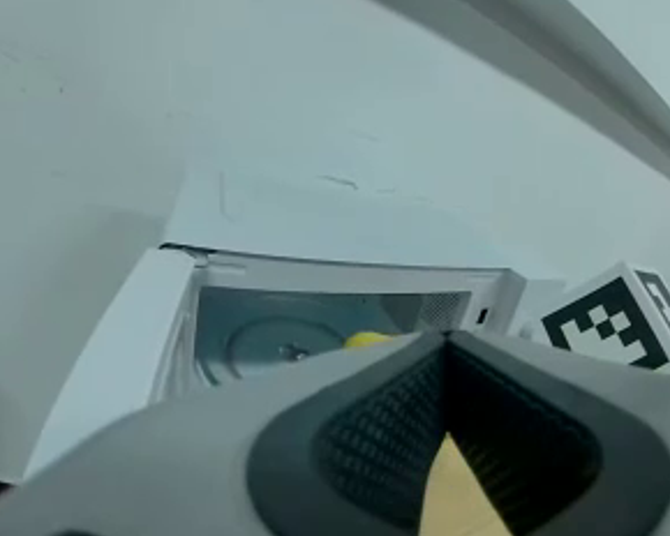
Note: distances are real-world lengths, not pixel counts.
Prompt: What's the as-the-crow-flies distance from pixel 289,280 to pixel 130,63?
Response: 452 mm

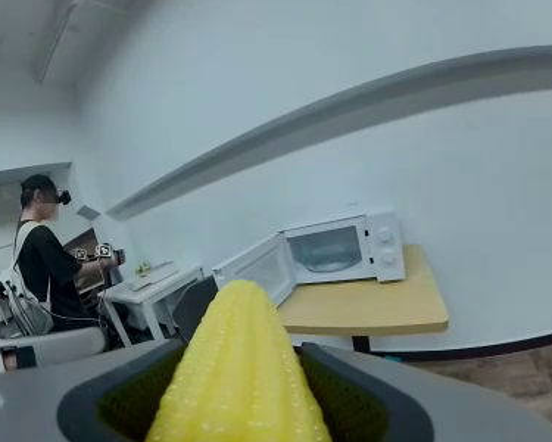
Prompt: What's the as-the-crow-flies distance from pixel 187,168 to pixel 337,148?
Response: 1024 mm

